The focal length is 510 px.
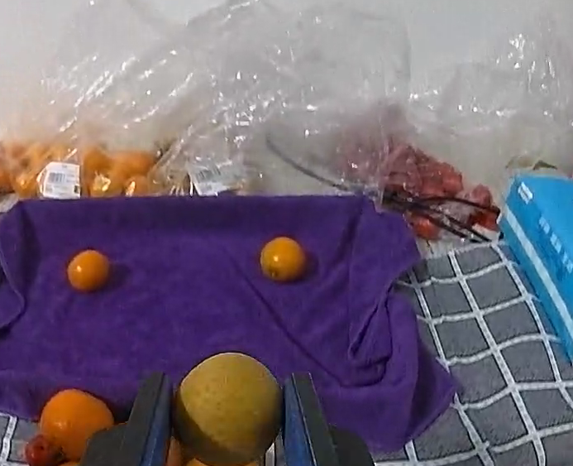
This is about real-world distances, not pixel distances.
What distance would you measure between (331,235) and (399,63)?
151mm

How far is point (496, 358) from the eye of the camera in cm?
32.7

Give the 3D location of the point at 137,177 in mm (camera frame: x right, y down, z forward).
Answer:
(-146, -56, 489)

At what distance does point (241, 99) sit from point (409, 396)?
28.7cm

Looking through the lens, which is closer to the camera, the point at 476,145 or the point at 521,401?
the point at 521,401

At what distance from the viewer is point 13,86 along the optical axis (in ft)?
1.725

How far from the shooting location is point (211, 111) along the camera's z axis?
455 mm

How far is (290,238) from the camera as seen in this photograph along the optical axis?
1.292ft

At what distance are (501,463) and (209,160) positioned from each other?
1.124 feet

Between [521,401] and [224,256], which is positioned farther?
[224,256]

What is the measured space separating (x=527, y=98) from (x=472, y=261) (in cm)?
18.8

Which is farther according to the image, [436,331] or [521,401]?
[436,331]

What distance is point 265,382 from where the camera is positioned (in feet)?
0.353

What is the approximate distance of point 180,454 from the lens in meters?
0.259

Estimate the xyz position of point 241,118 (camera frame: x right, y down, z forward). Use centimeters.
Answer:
(-3.8, -10.0, 43.9)

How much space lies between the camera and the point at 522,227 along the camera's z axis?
393 mm

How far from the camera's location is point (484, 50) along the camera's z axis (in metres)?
0.533
